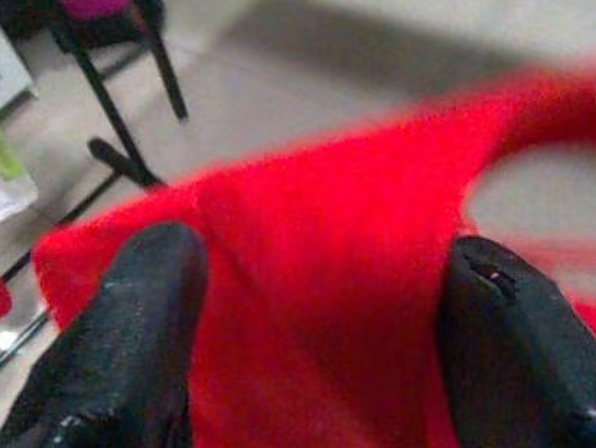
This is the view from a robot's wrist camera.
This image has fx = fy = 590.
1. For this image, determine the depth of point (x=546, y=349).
Somewhere near 6.6 centimetres.
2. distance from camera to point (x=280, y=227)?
Roughly 9.7 centimetres from the viewpoint.
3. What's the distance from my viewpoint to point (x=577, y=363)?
It's roughly 6.5 centimetres from the lens.
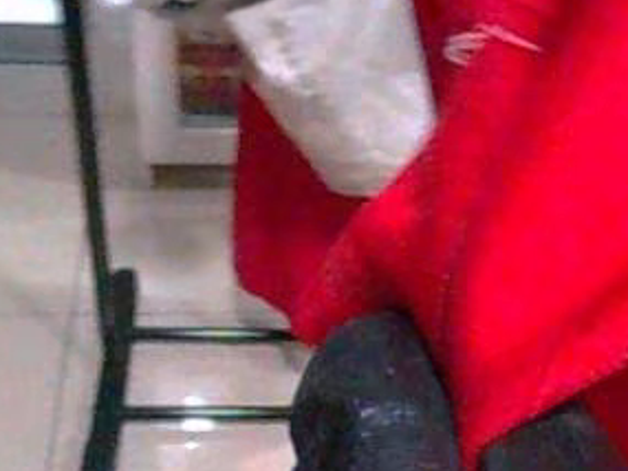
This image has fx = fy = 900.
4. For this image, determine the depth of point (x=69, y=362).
Somewhere near 109.9 centimetres.
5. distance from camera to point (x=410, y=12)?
Roughly 68.1 centimetres from the viewpoint.
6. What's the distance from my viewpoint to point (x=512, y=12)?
It's roughly 8.4 centimetres from the lens.
